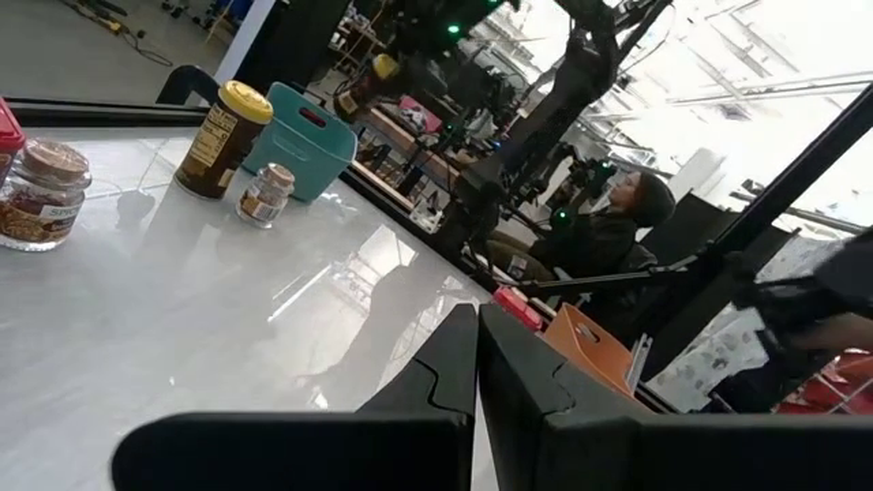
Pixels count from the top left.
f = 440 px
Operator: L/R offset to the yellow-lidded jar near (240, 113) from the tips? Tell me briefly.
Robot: Around 7.6 inches left.
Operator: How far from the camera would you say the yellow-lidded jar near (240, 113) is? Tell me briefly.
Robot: I'd estimate 15.9 inches.
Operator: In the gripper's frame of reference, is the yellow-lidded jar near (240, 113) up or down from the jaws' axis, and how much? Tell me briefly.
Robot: Jog 1.4 inches up.
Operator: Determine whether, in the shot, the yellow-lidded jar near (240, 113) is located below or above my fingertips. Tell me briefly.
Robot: The yellow-lidded jar near (240, 113) appears above the fingertips in the shot.
